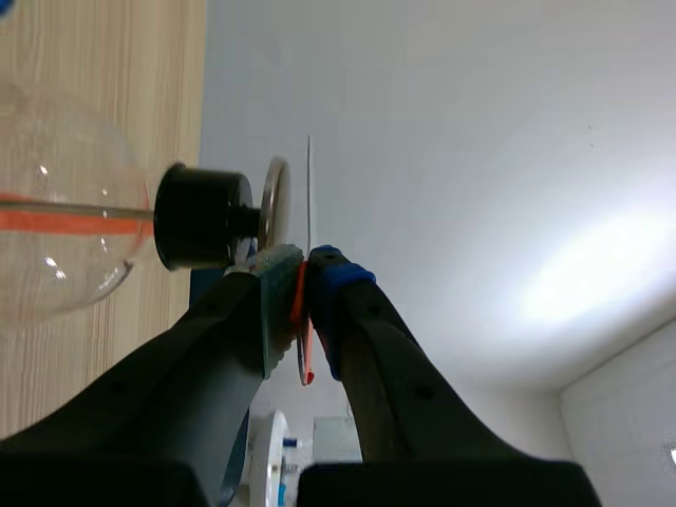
Input: Distance of the spot at (x=410, y=173) from the lens? (Unit: centimeters)
Output: 122.0
Input: Kindly provide the distance between the spot at (x=580, y=92) and the spot at (x=388, y=115). (Unit: centimeters)
Output: 47.7
Input: Nearer to camera: the spot at (x=145, y=195), or the spot at (x=655, y=115)?
Output: spot at (x=145, y=195)
Input: If I'm looking through this camera, how far away is the spot at (x=262, y=95)? (Unit: centimeters)
Output: 99.6
Input: Is the spot at (x=37, y=338) out past 40cm from the camera? True or false?
Output: false
Input: Along the viewing direction, how far away is the spot at (x=580, y=92)? (Unit: centimeters)
Output: 101.1
